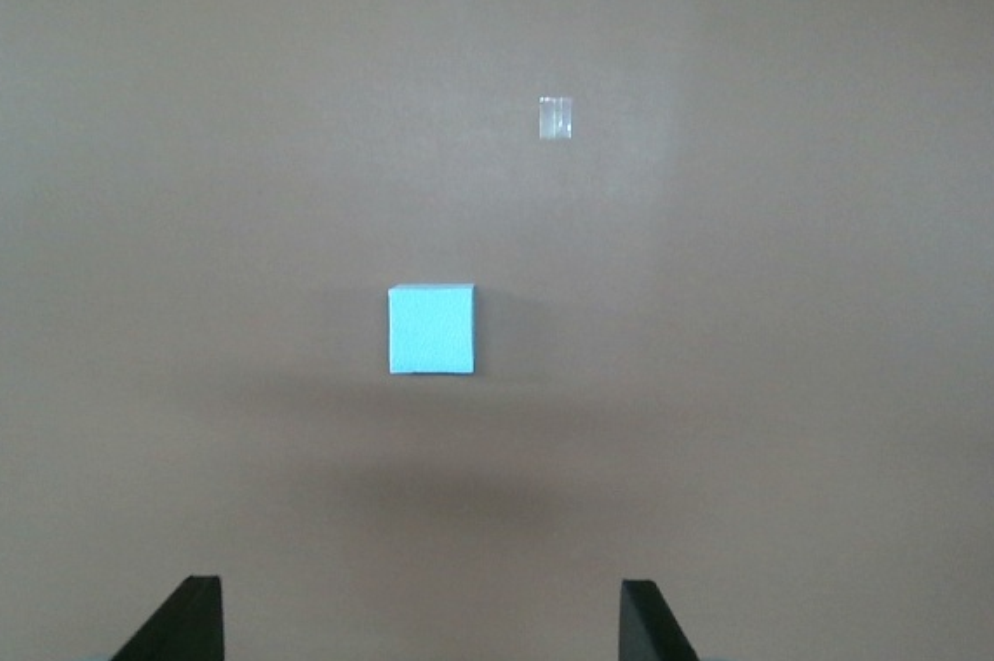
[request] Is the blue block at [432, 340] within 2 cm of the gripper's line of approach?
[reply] no
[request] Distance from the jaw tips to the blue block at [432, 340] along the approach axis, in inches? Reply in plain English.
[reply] The approach-axis offset between the TCP and the blue block at [432, 340] is 13 in.
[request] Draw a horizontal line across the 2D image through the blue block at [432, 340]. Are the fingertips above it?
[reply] No.
